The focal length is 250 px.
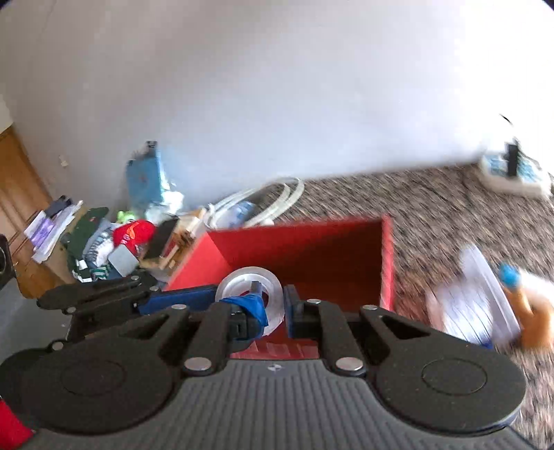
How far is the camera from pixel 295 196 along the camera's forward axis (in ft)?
2.033

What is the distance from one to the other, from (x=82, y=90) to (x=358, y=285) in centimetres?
128.7

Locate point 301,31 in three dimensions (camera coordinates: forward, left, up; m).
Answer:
(0.460, -0.056, 0.439)

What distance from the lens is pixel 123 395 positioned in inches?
1.53

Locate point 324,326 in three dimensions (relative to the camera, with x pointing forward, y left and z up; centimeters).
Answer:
(7.7, -1.5, -3.2)

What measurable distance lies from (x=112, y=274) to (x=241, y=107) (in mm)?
645

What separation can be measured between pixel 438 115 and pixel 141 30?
34.58 inches

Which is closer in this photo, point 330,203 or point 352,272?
point 352,272

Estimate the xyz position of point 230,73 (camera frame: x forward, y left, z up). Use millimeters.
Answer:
(589, 121, 401)

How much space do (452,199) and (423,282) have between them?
215 mm

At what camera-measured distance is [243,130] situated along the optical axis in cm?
69.4

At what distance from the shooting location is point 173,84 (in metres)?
0.662

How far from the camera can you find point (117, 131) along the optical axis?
0.864 m

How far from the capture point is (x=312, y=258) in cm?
39.0

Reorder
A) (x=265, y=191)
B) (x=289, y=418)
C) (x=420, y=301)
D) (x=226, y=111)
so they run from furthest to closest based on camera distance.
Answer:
(x=265, y=191) > (x=226, y=111) > (x=420, y=301) > (x=289, y=418)

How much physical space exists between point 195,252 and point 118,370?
370 mm

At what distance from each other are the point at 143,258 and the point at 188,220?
181 millimetres

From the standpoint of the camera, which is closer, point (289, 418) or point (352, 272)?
point (289, 418)

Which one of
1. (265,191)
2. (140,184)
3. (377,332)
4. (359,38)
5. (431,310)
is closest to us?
(377,332)

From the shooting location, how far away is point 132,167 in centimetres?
91.1

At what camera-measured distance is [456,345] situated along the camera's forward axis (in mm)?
53

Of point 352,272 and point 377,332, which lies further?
point 352,272

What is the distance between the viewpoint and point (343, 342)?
6.5 cm
